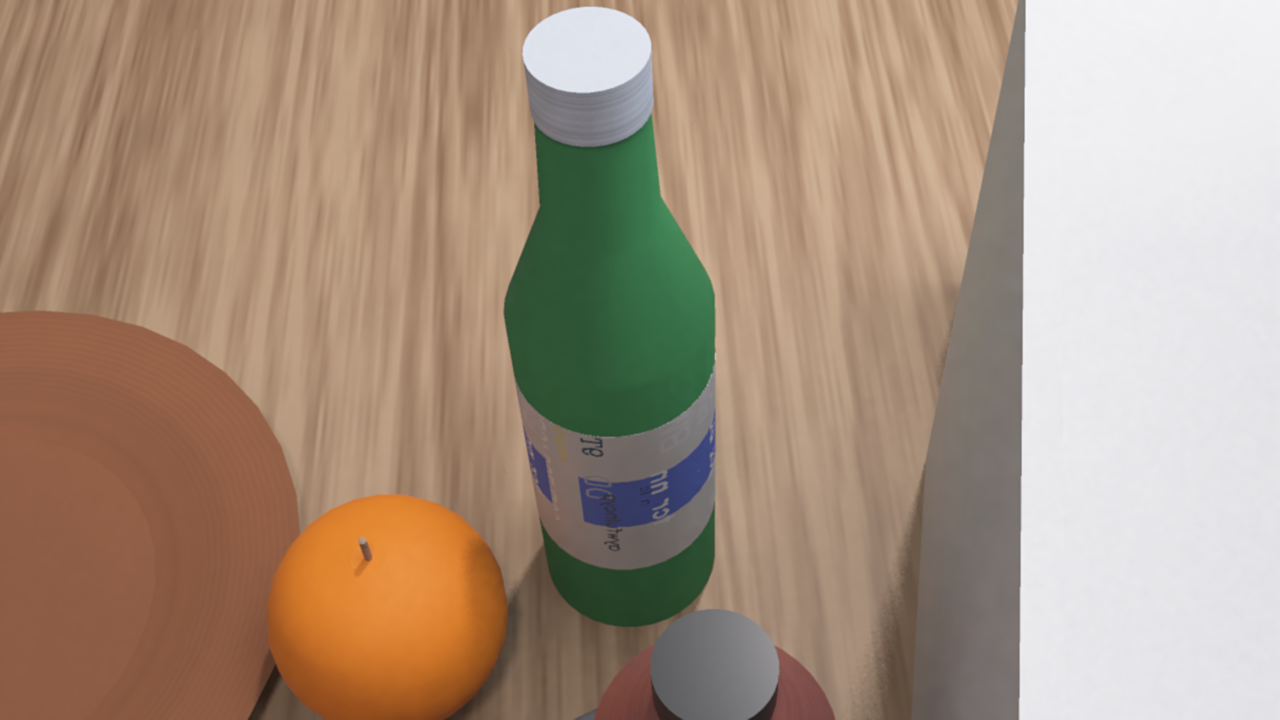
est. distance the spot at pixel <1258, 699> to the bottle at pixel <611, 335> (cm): 19.2
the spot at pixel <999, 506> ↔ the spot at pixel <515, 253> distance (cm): 34.3
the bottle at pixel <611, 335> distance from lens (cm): 39.3
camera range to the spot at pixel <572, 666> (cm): 50.3
